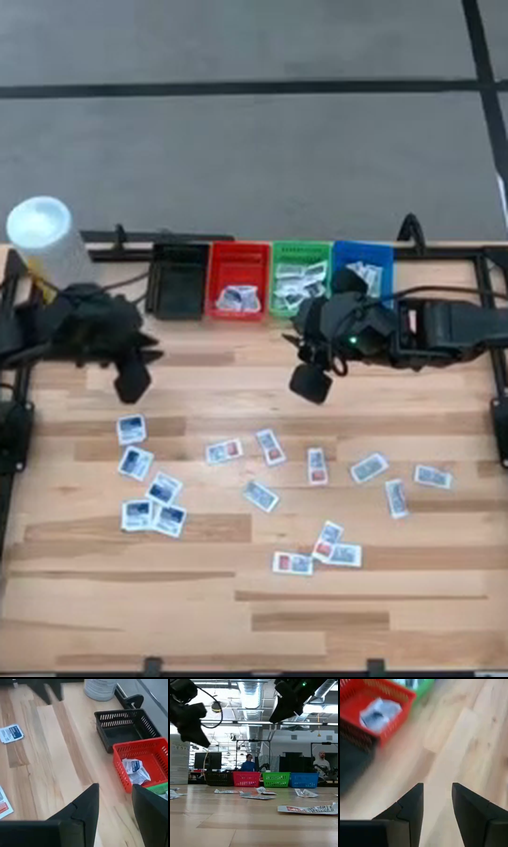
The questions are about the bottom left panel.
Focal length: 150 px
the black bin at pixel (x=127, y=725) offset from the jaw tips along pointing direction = 37.5 cm
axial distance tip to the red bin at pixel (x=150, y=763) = 28.4 cm
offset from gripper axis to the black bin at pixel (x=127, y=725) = Right by 6.7 cm, then up by 0.1 cm
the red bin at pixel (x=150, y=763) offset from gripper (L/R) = Right by 12.0 cm
